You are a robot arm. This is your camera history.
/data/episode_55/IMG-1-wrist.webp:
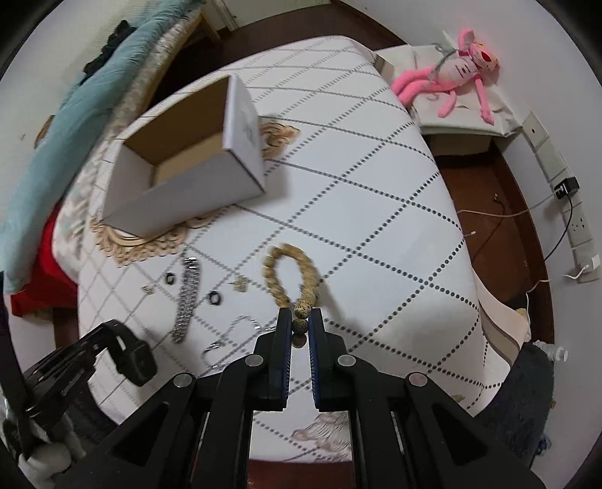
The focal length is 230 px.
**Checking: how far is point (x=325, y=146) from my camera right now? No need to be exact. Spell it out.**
Eight inches.

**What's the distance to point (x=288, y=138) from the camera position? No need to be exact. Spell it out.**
Nine inches.

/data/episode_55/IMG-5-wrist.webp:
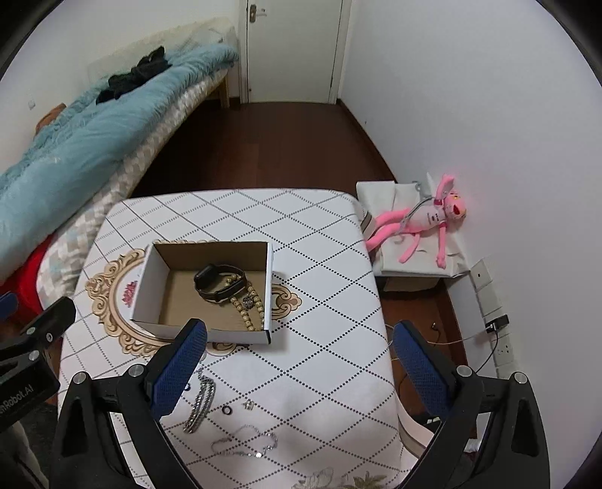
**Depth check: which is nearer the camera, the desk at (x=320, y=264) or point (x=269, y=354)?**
Point (x=269, y=354).

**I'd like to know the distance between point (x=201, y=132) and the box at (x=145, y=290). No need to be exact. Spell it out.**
Sixty-three inches.

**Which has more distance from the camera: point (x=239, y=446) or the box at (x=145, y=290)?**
The box at (x=145, y=290).

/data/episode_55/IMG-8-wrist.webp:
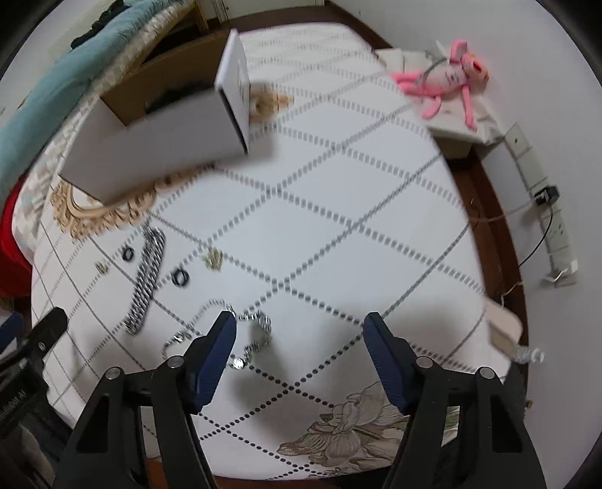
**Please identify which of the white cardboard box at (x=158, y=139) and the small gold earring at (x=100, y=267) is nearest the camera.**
The white cardboard box.

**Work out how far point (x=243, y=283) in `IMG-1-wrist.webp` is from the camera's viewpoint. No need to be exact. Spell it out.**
Eight inches.

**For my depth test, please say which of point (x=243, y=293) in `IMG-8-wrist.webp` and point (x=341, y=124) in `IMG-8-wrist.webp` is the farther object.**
Point (x=341, y=124) in `IMG-8-wrist.webp`.

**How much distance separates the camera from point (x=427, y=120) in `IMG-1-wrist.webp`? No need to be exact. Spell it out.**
Seventeen inches.

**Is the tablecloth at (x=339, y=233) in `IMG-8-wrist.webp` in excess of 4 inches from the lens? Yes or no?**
Yes.

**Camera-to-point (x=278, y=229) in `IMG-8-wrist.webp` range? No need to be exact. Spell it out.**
Six inches.

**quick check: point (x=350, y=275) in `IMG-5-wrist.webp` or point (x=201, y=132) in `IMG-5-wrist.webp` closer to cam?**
Point (x=350, y=275) in `IMG-5-wrist.webp`.

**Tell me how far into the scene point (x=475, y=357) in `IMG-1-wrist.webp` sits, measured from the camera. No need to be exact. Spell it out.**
Five inches.

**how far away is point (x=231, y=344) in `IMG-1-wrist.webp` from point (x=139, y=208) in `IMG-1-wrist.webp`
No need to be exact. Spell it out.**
Six inches.

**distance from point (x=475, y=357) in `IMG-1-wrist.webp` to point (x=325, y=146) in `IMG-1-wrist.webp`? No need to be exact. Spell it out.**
Nine inches.

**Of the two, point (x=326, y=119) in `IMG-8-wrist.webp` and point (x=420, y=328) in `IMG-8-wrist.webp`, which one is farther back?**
Point (x=326, y=119) in `IMG-8-wrist.webp`.

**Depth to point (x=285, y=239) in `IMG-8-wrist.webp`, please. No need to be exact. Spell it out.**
Six inches.

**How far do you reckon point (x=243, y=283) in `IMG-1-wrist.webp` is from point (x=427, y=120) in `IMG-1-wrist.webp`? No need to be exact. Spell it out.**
Twenty-two inches.

